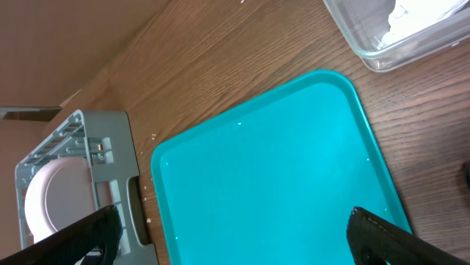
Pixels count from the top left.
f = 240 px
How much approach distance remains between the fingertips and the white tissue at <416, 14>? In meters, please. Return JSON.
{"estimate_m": 0.199}

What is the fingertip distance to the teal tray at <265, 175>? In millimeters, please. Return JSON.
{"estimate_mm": 284}

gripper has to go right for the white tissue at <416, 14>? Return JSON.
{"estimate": true}

